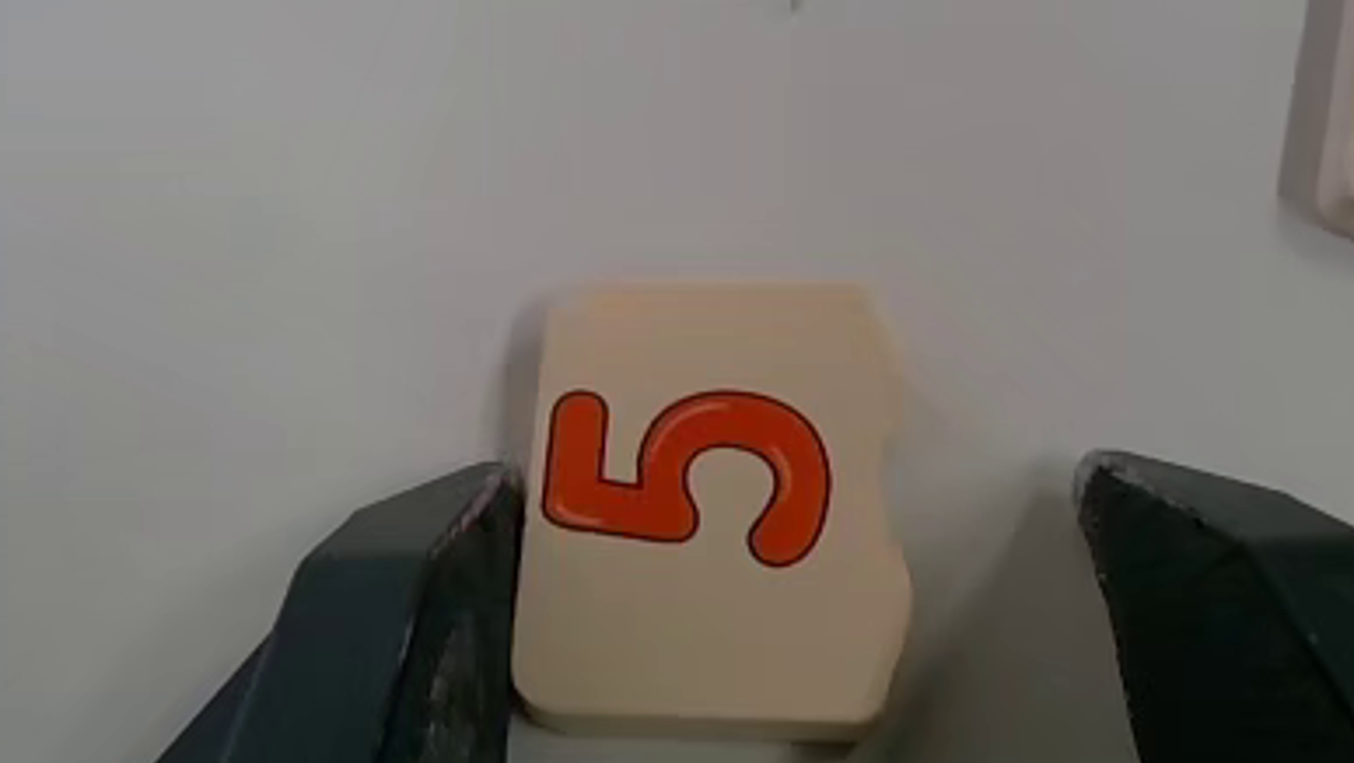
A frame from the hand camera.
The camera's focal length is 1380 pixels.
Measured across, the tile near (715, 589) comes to 25 mm.
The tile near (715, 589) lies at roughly 97 mm from the camera.
